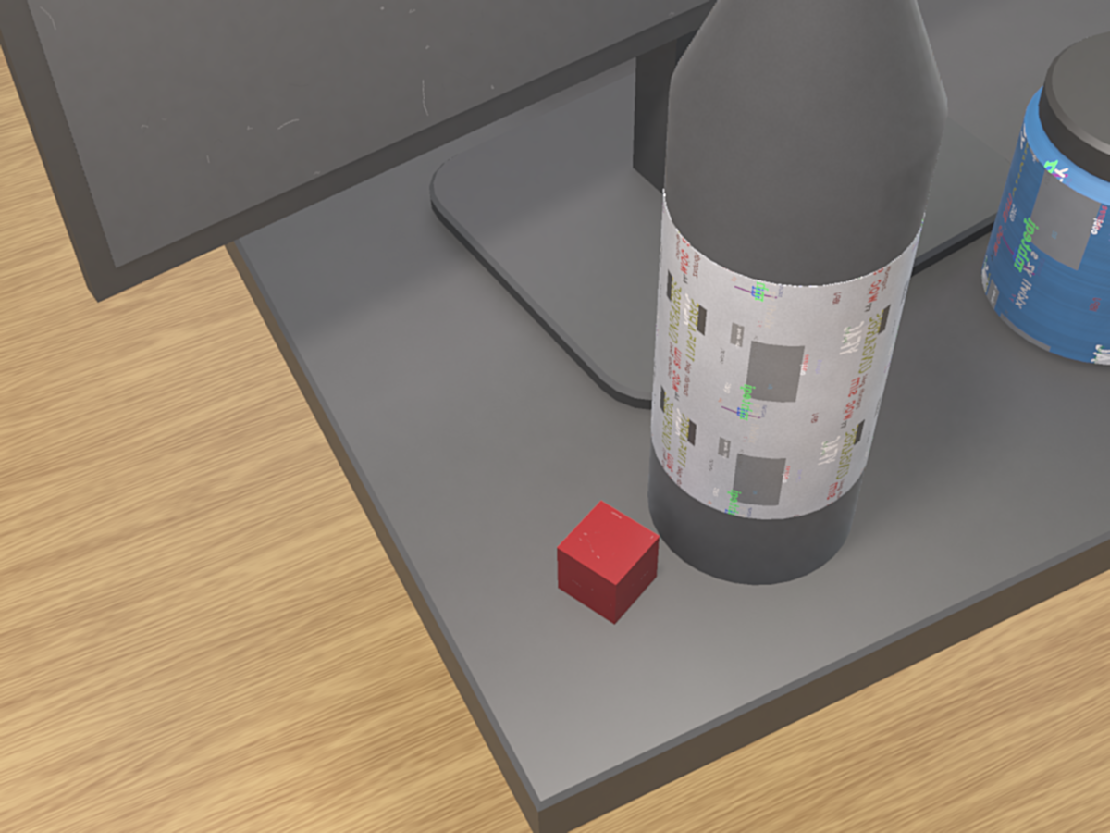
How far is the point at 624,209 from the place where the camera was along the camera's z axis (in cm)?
64.7

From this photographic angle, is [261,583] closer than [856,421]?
No

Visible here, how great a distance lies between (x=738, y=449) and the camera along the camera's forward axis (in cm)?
48.1

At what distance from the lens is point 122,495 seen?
1.485 m

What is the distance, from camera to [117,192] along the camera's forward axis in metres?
0.463

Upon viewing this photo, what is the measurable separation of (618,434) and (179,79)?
21.7 centimetres

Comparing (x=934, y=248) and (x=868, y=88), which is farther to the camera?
(x=934, y=248)

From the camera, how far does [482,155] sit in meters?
0.670

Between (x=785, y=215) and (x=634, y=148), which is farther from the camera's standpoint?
(x=634, y=148)

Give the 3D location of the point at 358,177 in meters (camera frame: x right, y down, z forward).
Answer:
(-0.067, -0.082, 0.520)

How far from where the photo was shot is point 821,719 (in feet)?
4.326

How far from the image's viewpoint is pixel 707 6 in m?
0.571

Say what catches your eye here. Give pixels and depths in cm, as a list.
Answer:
- cube (608, 562): 51.3 cm

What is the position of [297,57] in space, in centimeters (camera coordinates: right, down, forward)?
(-8.0, -11.1, 47.1)

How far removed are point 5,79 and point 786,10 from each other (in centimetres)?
173.3

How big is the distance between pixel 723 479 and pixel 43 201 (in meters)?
1.447

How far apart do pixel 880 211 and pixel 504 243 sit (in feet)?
0.835

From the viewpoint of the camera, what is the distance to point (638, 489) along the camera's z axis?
0.564 meters
